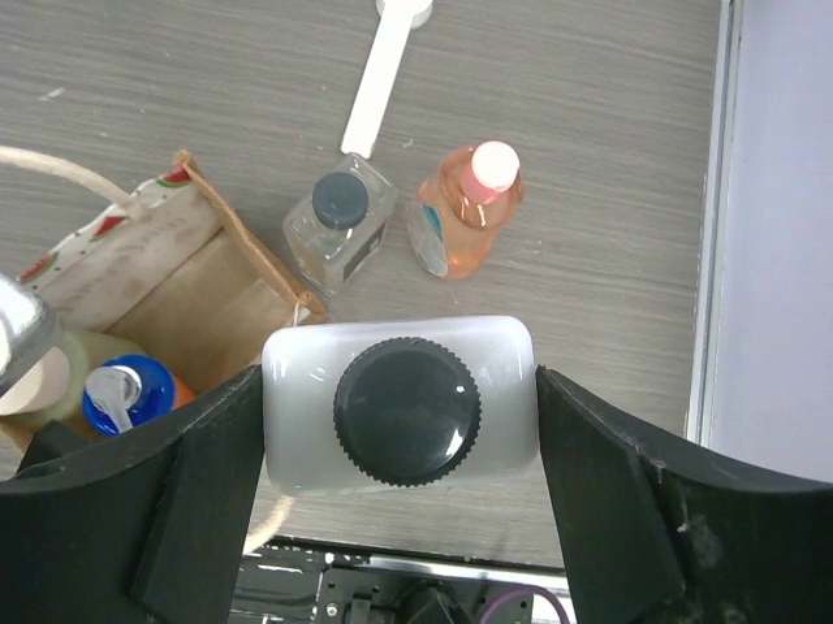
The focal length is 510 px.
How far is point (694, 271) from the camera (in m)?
0.542
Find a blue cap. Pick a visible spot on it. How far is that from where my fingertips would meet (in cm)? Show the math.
Where the fingertips would meet: at (402, 379), depth ≈ 14.9 cm
Blue cap: at (340, 194), depth ≈ 32.1 cm
Forward = object depth - fingertip depth = 32.1 - 14.9 = 17.2 cm
Right of the fingertips ≈ -4.1 cm
Down from the fingertips ≈ -9.6 cm
Straight-line distance = √(forward² + right² + down²) = √(17.2² + (-4.1)² + (-9.6)²) = 20.1 cm
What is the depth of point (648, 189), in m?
0.546
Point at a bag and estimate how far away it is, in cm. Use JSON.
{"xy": [169, 273], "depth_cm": 47.1}
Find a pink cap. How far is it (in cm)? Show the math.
Location: (490, 176)
Opposite edges: (477, 201), (505, 144)
Size in pixels = √((505 - 477)² + (201 - 144)²) = 64 px
Actual size ≈ 3.8 cm
Depth = focal length × actual size / size in pixels = 510 × 3.8 / 64 = 30.3 cm
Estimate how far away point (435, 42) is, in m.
0.533
